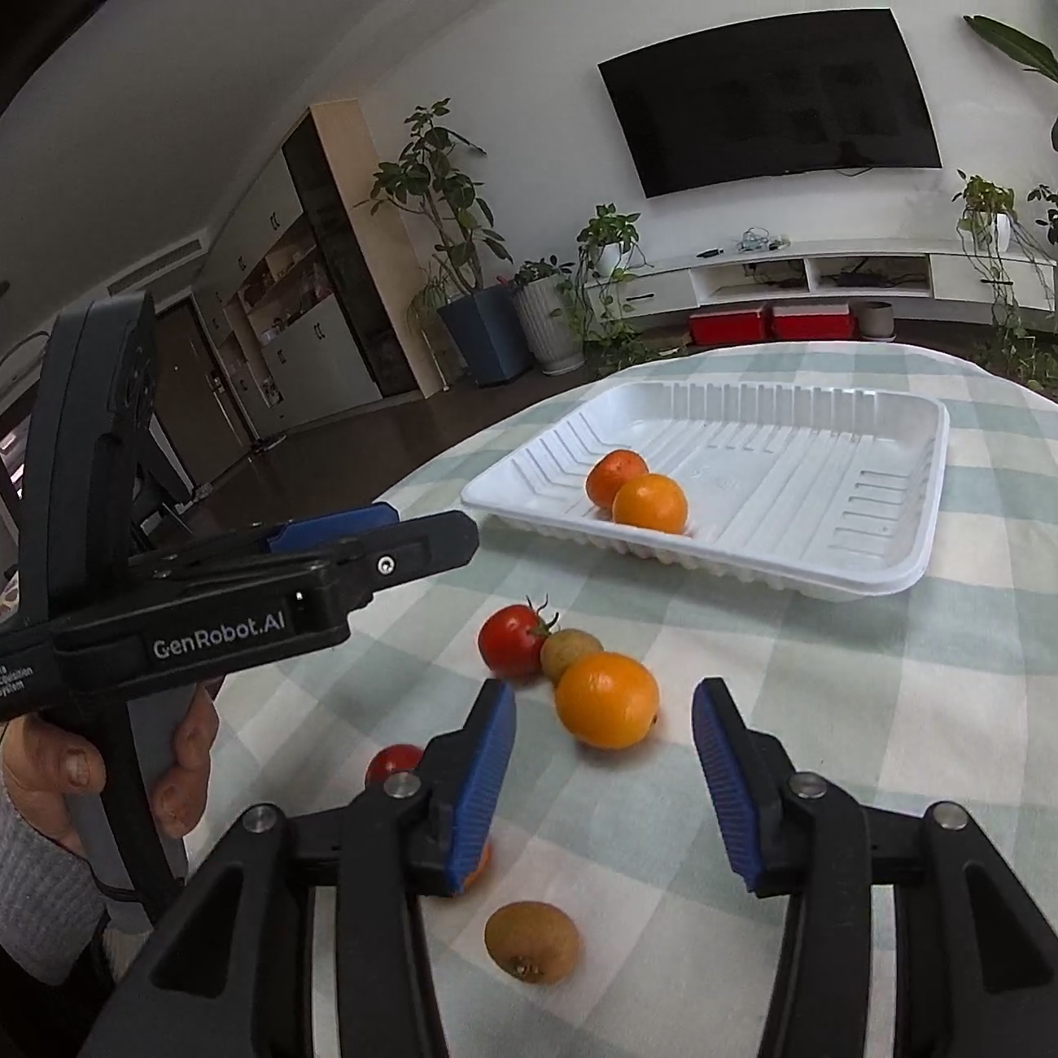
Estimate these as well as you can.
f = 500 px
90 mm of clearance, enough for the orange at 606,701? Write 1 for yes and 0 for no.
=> 1
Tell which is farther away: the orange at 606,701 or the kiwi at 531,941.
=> orange
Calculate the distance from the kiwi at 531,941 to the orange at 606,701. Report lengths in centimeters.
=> 8.3
